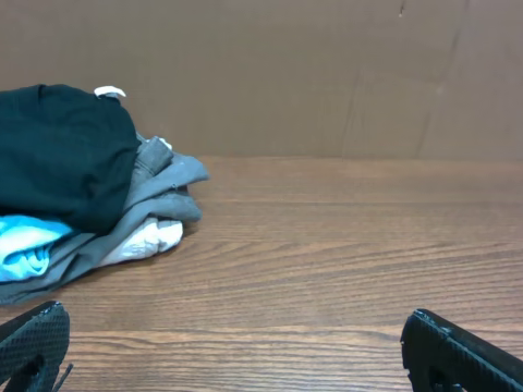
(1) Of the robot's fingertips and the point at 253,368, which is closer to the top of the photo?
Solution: The robot's fingertips are closer to the top edge than the point at 253,368.
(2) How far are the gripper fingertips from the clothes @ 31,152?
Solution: Estimated at 12 inches.
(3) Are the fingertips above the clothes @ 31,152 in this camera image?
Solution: No.
